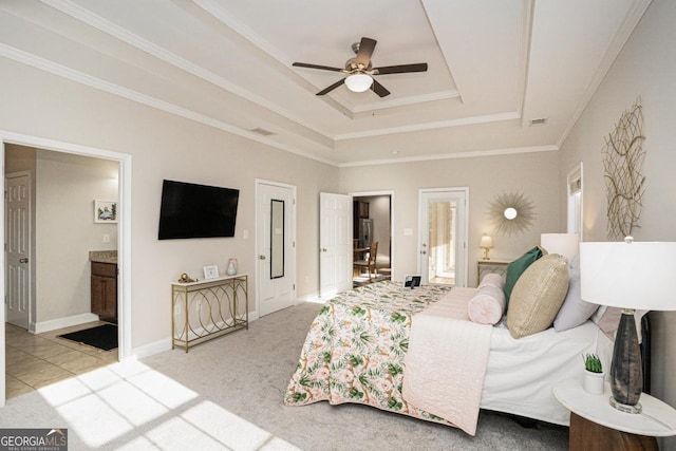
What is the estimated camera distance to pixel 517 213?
5578 millimetres

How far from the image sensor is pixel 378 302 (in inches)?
111

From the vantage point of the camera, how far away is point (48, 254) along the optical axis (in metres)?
4.39

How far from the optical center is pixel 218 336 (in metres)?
4.10

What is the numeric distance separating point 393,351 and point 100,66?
126 inches

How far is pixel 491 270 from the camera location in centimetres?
570

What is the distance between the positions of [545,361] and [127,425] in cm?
269

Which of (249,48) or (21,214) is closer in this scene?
(249,48)

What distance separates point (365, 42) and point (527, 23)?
1100 mm

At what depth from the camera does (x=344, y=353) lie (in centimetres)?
256

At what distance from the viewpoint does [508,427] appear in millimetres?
2314

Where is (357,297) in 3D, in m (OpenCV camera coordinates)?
(0.17, 0.62, 2.98)

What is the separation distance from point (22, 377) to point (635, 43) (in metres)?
5.16

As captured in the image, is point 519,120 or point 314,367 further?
point 519,120

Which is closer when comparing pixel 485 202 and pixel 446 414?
pixel 446 414

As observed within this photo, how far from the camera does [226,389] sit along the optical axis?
2836 millimetres

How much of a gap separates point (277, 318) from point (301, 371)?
2.43m

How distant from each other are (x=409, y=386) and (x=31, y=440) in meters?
2.44

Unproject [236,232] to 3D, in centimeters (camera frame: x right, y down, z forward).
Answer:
(-135, 10, 462)

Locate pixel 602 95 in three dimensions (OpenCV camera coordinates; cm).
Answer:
(213, -104, 280)

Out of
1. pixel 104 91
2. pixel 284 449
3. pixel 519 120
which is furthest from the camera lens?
pixel 519 120

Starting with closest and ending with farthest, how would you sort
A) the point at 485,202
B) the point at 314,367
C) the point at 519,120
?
the point at 314,367 < the point at 519,120 < the point at 485,202

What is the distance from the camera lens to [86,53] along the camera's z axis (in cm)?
265
